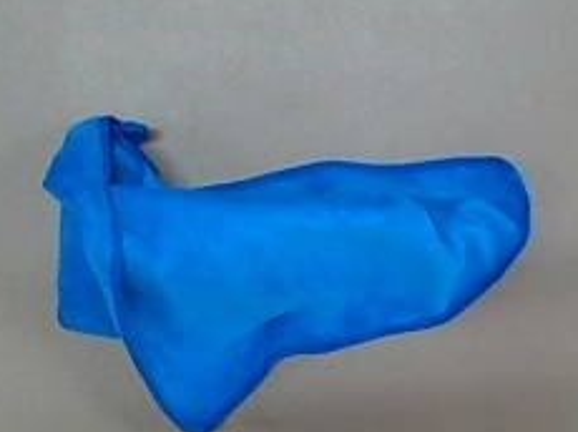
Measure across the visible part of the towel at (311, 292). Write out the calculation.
True span ≈ 21.7 cm
Edge pixels: (59, 266), (462, 308)
Span in pixels = √((462 - 59)² + (308 - 266)²) = 405 px
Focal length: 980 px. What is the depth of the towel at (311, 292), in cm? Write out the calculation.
Depth = focal length × true span / span in pixels = 980 × 21.7 / 405 = 52.5 cm
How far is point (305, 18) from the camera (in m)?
0.52
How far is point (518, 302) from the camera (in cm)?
54.9
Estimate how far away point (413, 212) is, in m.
0.52
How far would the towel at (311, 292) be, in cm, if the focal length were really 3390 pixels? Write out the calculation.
Depth = focal length × true span / span in pixels = 3390 × 21.7 / 405 = 181.6 cm
